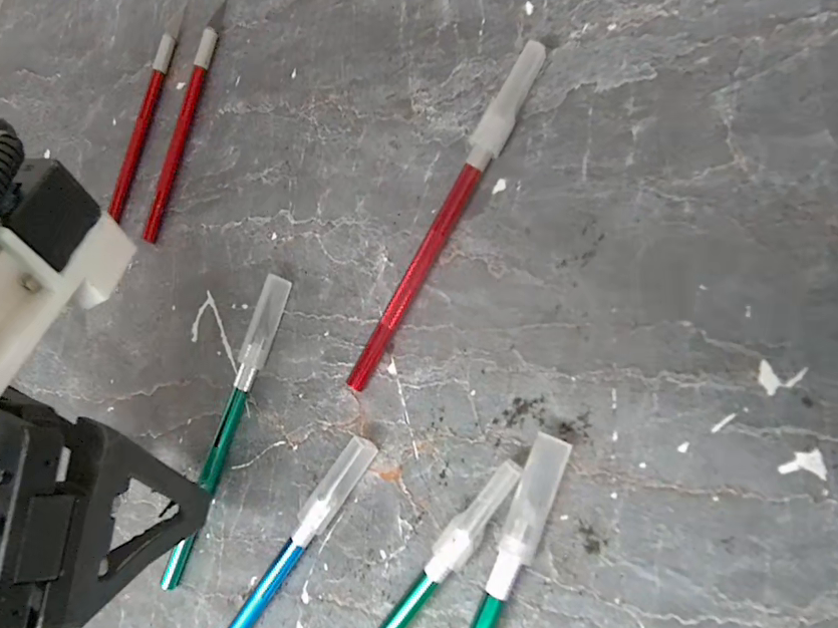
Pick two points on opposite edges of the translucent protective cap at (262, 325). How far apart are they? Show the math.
True size ≈ 5.2 cm
Opposite edges: (240, 389), (280, 277)
Size in pixels = √((280 − 240)² + (389 − 277)²) = 119 px
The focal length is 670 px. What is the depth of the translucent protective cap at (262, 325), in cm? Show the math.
Depth = focal length × true size / size in pixels = 670 × 5.2 / 119 = 29.3 cm
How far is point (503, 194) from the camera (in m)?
0.26
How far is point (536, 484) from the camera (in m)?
0.22
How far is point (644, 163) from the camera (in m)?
0.23
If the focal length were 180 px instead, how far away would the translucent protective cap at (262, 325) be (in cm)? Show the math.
Depth = focal length × true size / size in pixels = 180 × 5.2 / 119 = 7.9 cm
